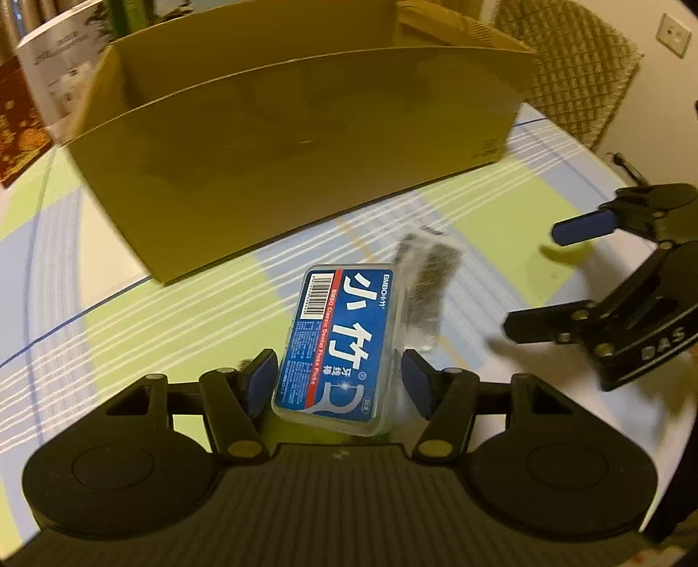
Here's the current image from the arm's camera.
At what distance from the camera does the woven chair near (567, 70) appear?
Approx. 535 millimetres
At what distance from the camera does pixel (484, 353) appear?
Approx. 186 millimetres
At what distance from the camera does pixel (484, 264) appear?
Approx. 223 millimetres
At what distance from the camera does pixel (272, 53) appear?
Approx. 287 millimetres
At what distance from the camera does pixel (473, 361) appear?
Approx. 183 millimetres
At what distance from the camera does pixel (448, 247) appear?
Approx. 204 millimetres
